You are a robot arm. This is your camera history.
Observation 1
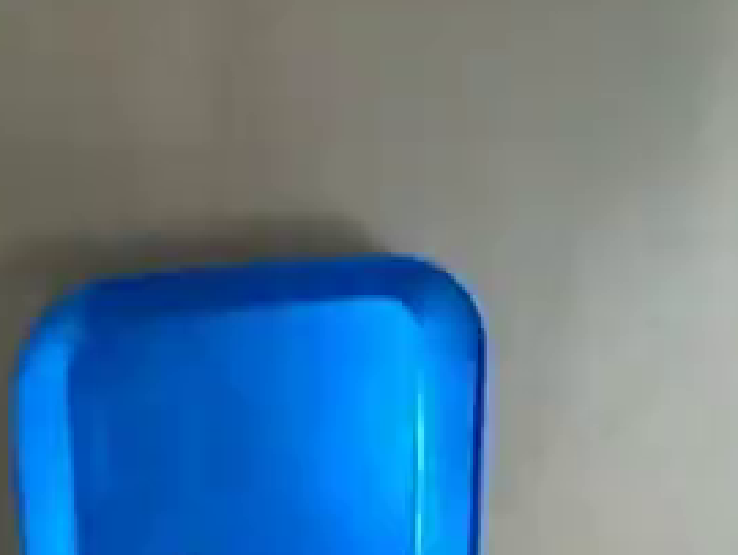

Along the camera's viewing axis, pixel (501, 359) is 8.8 inches out.
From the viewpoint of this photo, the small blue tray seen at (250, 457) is 7.6 inches away.
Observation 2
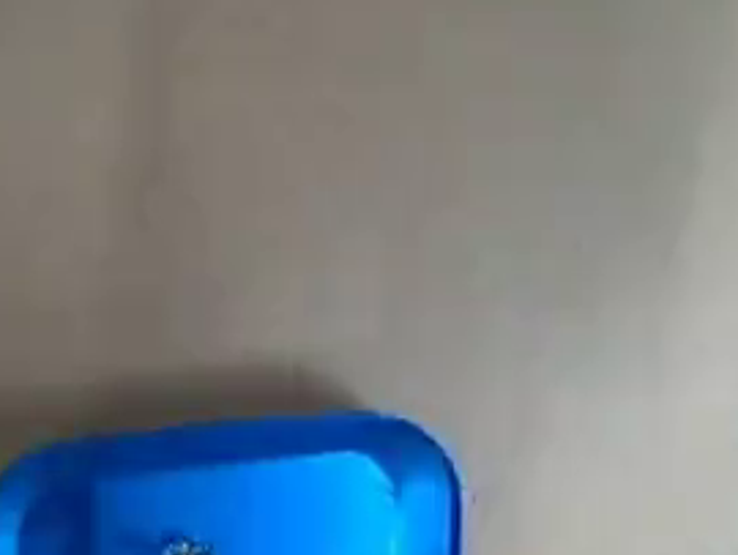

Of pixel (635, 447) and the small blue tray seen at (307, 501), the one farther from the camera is pixel (635, 447).
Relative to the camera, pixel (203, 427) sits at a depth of 6.9 inches.
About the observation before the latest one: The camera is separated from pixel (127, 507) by 7.3 inches.
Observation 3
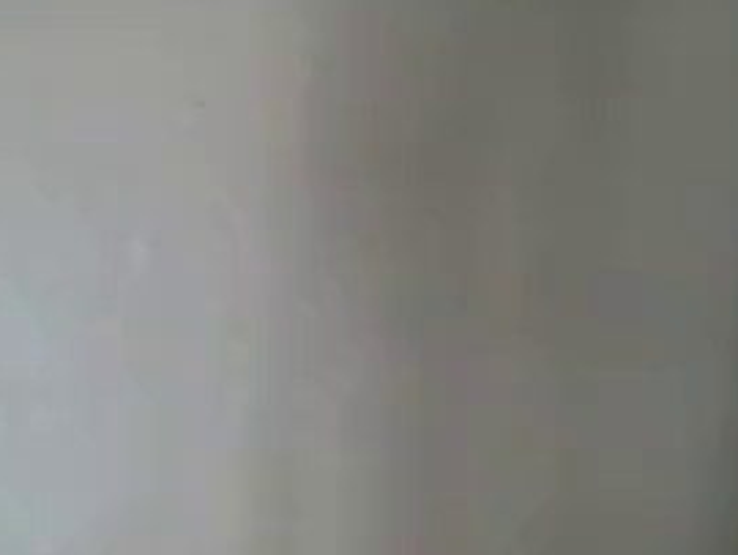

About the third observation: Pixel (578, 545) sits 23.4 inches from the camera.
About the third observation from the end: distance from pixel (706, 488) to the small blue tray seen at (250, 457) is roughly 4.6 inches
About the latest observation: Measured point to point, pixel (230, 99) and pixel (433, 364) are 6.8 inches apart.
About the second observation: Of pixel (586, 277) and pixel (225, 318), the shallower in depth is pixel (225, 318).
